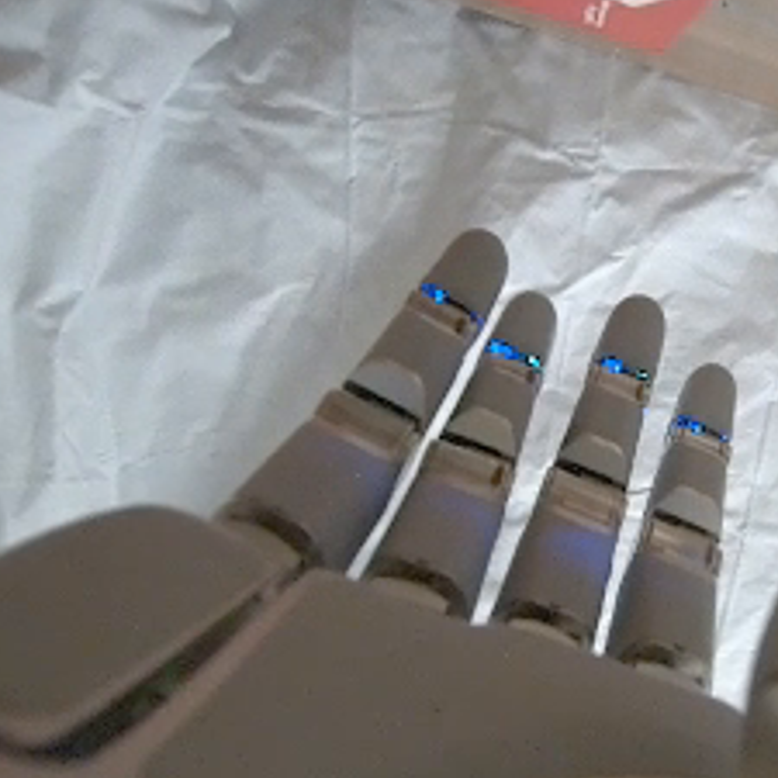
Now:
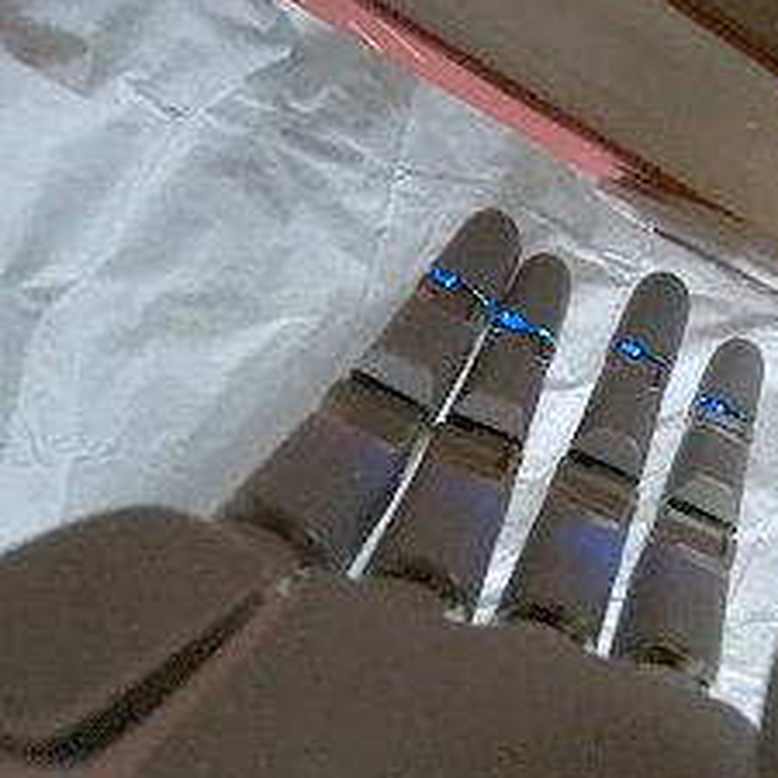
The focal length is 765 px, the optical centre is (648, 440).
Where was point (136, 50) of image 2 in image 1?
[86, 51]
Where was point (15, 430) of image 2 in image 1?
[60, 448]
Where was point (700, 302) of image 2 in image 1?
[666, 178]
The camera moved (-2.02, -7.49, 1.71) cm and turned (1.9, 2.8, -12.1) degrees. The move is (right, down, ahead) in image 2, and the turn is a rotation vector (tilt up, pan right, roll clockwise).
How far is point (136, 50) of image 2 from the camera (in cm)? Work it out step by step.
Same point in image 1: (86, 51)
Lens distortion: small, but non-square pixels can throw off triangulation
Depth ≈ 51.9 cm
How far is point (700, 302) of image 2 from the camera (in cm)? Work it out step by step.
Same point in image 1: (666, 178)
Lens distortion: small, but non-square pixels can throw off triangulation
Depth ≈ 64.8 cm
